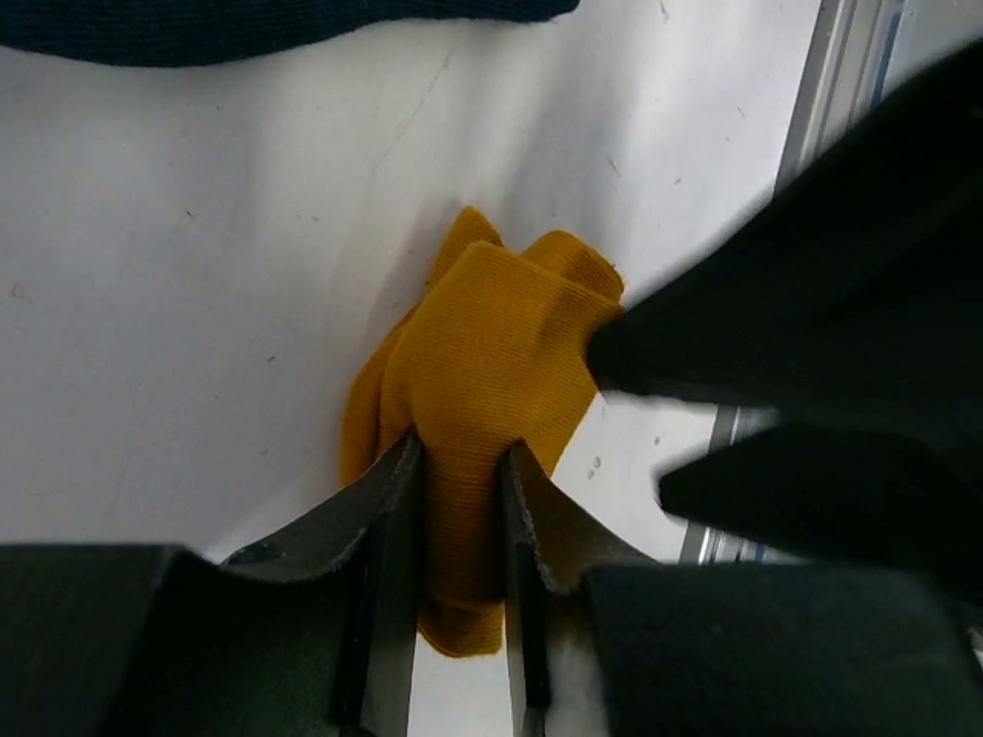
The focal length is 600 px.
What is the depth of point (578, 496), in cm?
22.4
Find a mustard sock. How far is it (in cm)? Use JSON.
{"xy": [479, 367], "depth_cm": 13.1}
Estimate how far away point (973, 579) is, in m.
0.119
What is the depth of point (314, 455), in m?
0.151
